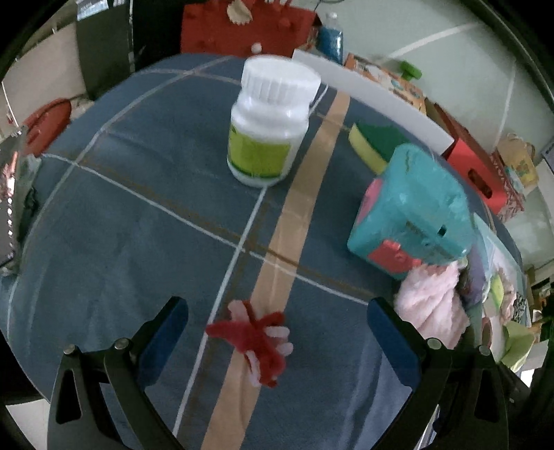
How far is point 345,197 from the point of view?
7.82 inches

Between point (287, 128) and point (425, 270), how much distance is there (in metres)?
0.138

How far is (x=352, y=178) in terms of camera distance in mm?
212

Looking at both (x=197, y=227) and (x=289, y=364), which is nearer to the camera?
(x=289, y=364)

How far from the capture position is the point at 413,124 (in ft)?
1.125

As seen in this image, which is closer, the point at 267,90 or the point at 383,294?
the point at 267,90

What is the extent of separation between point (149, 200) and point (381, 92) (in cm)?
45.0

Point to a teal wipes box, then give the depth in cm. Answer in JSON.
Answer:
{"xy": [412, 214], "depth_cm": 10.5}

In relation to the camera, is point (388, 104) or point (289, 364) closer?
point (289, 364)

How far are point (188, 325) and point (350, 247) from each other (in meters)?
0.140

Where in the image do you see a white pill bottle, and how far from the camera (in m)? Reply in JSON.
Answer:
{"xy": [270, 125], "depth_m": 0.124}

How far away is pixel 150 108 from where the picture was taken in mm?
189

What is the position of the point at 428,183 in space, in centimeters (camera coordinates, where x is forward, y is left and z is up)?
(11.1, -10.1, 3.6)

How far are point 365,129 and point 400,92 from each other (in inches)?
13.35

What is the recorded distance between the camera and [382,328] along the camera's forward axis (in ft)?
0.285

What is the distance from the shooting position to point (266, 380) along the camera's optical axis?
0.320ft

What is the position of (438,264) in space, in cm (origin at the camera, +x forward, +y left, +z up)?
(12.1, -11.9, -1.9)

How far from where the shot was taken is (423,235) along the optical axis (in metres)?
0.109

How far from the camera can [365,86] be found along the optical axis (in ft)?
1.059
